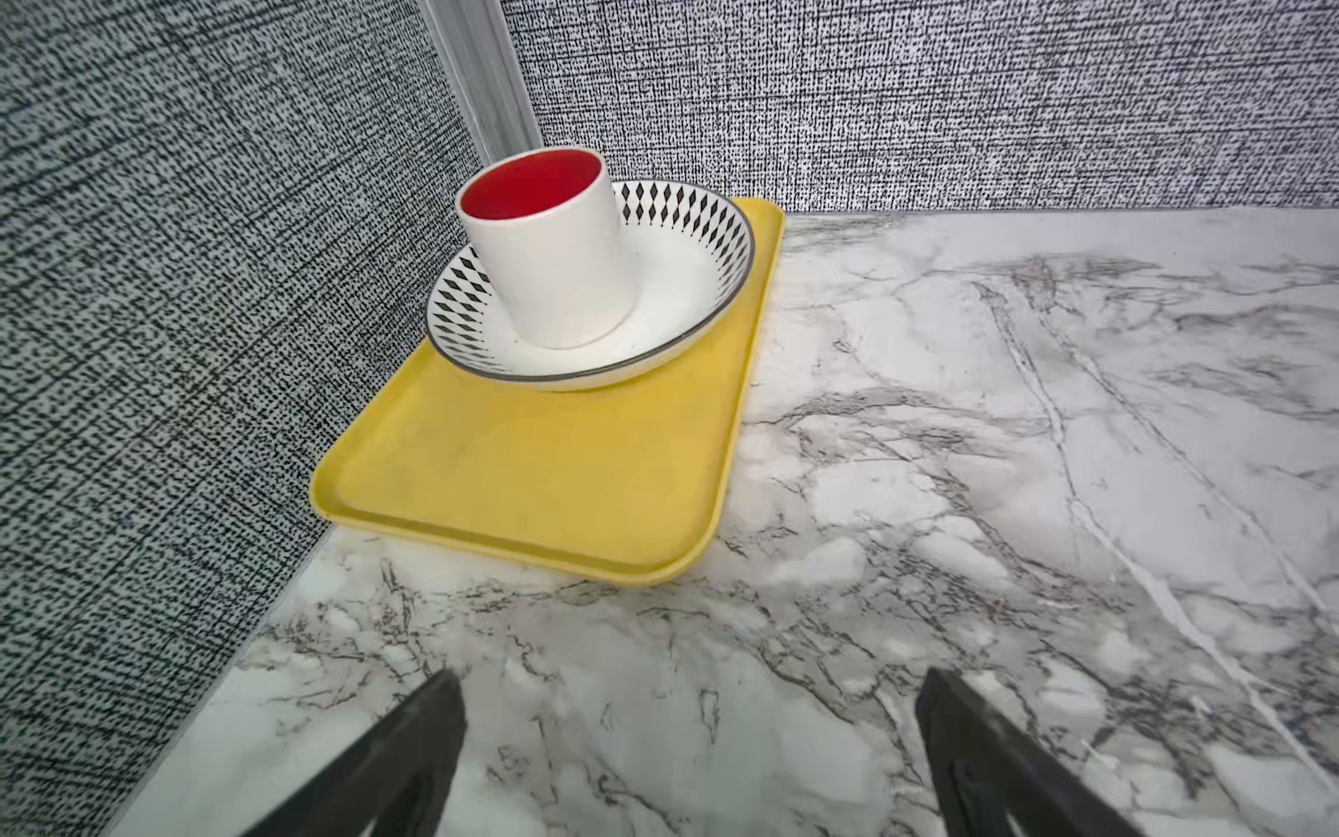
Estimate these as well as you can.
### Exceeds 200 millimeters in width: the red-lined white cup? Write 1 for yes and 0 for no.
0

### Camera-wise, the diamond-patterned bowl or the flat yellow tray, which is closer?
The flat yellow tray.

